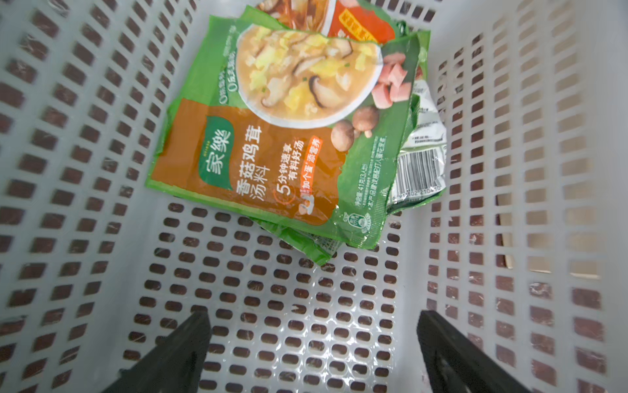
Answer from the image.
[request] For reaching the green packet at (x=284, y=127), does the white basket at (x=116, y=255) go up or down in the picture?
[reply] Up.
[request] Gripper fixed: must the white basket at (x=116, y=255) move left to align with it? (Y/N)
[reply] N.
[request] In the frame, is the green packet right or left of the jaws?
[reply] Left.
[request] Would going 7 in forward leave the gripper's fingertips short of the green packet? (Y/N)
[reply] N.
